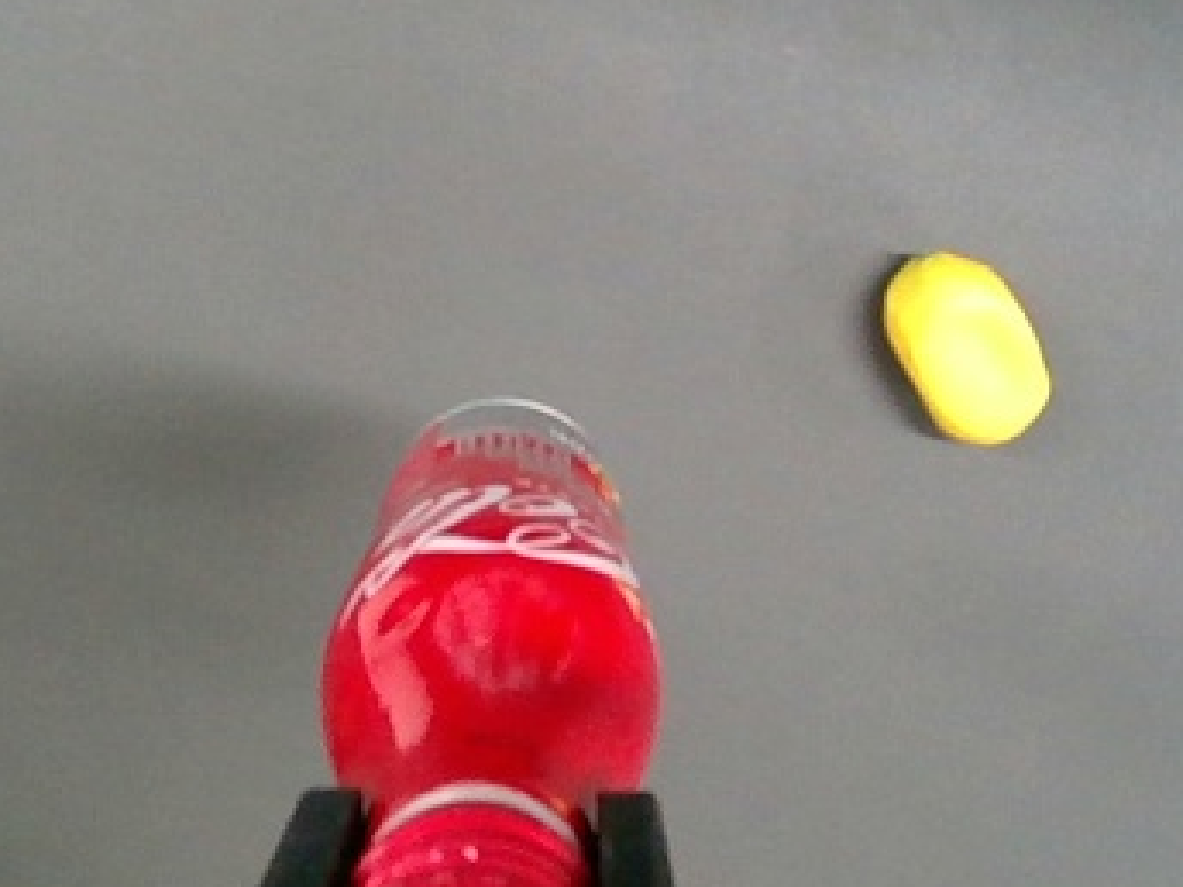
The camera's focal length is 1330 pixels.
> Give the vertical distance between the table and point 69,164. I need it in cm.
around 0.0cm
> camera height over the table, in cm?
around 55.5cm
